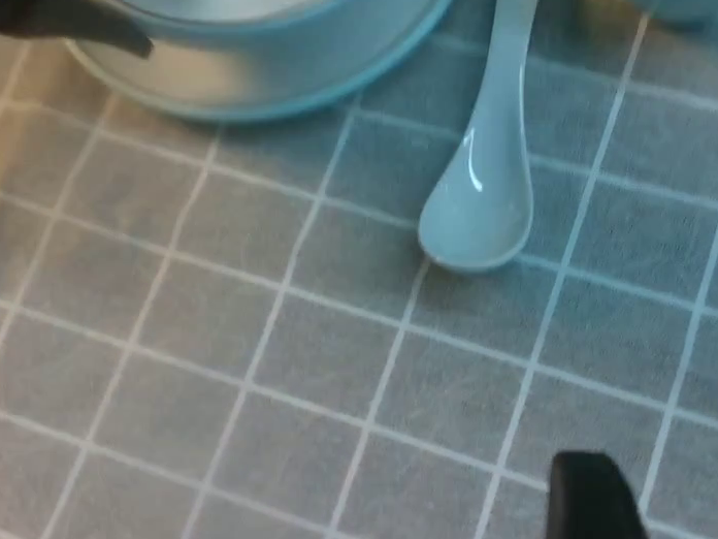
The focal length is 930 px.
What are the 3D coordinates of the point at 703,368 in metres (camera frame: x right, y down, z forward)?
(0.119, 0.034, 0.319)

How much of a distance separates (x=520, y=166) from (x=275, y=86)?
0.10 metres

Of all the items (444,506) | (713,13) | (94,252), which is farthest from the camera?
(94,252)

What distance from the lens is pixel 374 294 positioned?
1.138 feet

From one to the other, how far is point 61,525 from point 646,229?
0.24 m

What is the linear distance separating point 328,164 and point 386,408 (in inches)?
3.87

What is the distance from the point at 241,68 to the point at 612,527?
0.943 ft

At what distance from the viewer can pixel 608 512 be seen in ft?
0.32

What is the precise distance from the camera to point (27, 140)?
0.39 metres

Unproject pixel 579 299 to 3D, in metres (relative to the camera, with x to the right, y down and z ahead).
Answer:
(0.079, 0.011, 0.333)

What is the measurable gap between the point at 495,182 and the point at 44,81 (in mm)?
194

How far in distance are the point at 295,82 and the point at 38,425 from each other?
0.16 meters

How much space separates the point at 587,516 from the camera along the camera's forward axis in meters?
0.10

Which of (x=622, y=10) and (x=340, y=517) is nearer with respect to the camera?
(x=340, y=517)

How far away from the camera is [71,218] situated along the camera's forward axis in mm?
376

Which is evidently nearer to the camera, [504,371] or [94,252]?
[504,371]

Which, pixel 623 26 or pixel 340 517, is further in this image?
pixel 623 26

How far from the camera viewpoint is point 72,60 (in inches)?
15.64

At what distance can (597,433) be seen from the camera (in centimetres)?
31.9

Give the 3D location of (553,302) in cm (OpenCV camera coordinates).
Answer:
(7.0, 1.2, 33.5)

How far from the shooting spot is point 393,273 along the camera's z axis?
0.35 meters

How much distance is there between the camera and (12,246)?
0.38 m

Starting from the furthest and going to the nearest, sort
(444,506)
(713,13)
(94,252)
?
(94,252)
(713,13)
(444,506)
